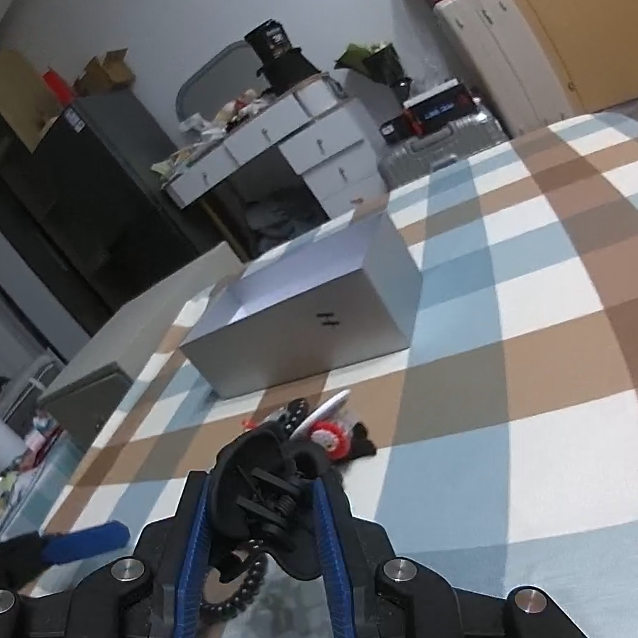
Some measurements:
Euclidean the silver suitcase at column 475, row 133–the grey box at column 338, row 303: 132.4 centimetres
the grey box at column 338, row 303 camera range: 27.4 centimetres
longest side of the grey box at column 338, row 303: 19.9 centimetres
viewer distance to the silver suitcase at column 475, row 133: 116.3 centimetres
